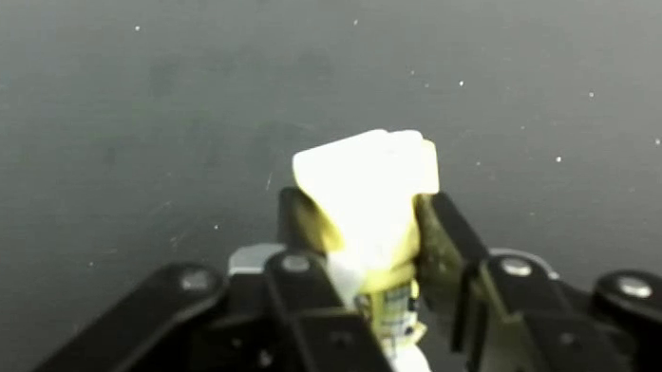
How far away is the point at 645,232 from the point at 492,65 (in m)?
0.107

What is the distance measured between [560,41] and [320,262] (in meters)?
0.219

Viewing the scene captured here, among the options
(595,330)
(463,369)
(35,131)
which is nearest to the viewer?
(595,330)

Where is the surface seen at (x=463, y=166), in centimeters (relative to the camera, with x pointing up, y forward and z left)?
(0.9, 31.3, -5.7)

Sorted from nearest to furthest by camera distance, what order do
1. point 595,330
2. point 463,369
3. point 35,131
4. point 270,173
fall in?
point 595,330 < point 35,131 < point 270,173 < point 463,369

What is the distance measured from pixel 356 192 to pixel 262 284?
0.168ft

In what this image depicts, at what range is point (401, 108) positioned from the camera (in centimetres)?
30.2

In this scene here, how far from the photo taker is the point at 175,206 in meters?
0.288

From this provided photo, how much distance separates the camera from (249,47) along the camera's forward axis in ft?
0.928

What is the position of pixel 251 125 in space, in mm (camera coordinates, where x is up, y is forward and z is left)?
(25, 289, 34)

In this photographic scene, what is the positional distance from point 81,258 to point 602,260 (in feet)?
0.761

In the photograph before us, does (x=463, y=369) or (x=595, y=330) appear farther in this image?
(x=463, y=369)

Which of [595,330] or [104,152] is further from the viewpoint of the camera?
[104,152]

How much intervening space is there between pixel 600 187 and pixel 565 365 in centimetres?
24.7

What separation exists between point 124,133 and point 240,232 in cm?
6.5

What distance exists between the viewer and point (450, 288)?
14.9 centimetres

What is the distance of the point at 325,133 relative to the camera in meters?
0.297

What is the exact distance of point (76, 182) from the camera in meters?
0.277

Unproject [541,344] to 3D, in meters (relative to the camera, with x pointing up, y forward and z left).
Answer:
(-0.022, 0.103, -0.029)

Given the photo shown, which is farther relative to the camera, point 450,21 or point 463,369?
point 463,369

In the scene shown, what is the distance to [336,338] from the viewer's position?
0.329 feet

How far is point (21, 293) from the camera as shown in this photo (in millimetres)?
279

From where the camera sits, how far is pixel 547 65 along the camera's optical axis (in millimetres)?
313
